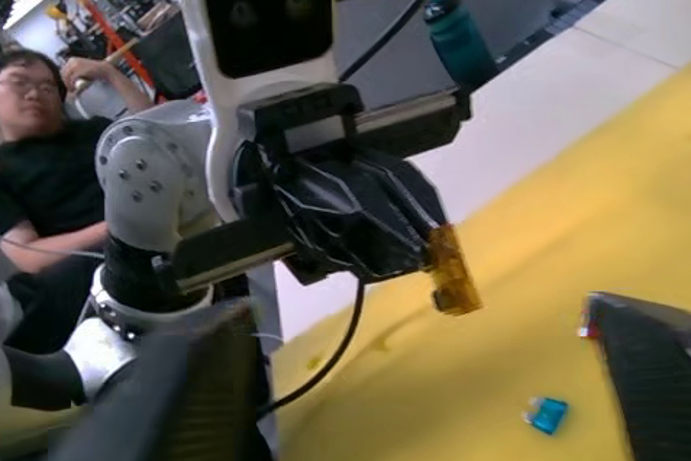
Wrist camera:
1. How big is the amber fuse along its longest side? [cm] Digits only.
2.0
